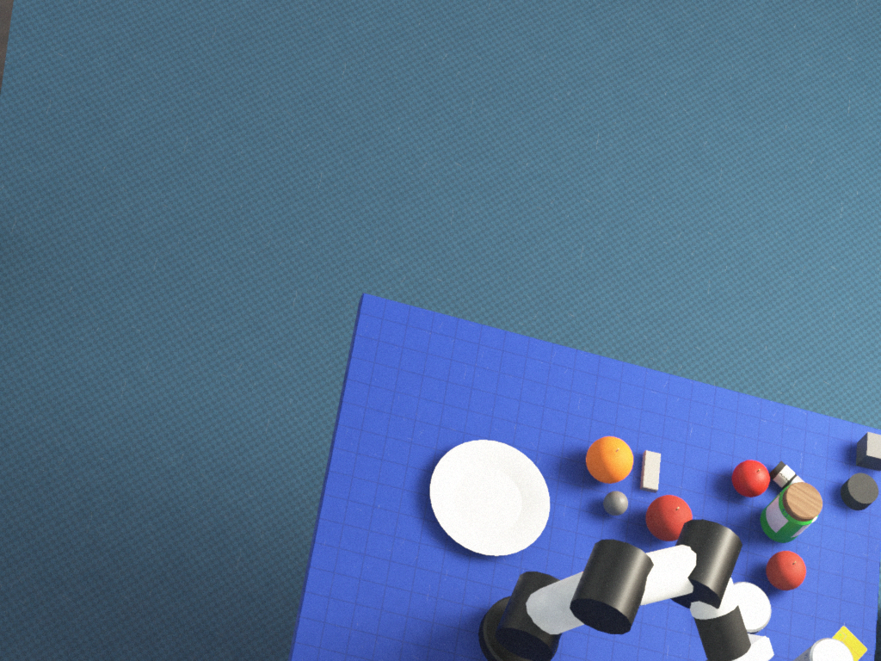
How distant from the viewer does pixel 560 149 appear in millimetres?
4658

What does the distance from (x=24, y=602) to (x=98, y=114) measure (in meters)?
1.055

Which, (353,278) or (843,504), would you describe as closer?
(843,504)

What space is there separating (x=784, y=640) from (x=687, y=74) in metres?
1.732

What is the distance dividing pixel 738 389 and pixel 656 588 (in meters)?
1.461

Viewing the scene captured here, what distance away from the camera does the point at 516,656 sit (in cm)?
330.8

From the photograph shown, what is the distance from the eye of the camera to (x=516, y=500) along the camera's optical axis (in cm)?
346.3

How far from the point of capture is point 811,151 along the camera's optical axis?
15.841 ft

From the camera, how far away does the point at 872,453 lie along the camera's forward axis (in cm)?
362.6

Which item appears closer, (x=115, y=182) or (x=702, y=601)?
(x=702, y=601)

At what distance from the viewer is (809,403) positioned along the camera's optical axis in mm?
4527

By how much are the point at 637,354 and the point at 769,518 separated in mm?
995

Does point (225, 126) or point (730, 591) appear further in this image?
point (225, 126)

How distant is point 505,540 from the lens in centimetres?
341.9

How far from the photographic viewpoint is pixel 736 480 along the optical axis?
3.544 m

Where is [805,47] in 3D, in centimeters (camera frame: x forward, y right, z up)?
(496.0, 83.5, 64.6)

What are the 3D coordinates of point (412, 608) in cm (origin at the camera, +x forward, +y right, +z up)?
(333.9, -4.3, -42.7)
